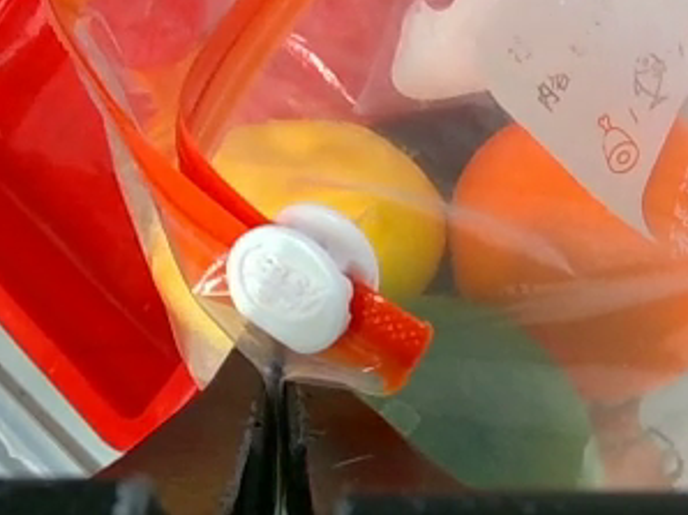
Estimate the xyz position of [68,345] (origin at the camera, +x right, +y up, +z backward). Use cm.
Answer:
(-12.2, -3.9, -39.1)

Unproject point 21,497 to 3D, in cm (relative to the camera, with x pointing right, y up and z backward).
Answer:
(-1.2, -0.9, -3.4)

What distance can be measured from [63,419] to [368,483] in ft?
1.347

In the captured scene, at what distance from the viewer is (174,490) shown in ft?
0.269

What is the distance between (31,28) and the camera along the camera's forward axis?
1.631 feet

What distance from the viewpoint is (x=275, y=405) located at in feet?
0.377

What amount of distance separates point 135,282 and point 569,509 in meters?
0.426

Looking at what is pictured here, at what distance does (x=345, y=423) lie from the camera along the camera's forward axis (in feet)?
0.337

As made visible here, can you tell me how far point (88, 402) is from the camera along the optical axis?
0.373m

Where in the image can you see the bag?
(550, 8)

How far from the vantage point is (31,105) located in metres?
0.491

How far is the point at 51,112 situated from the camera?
48.5 cm

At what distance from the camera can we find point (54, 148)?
480 millimetres
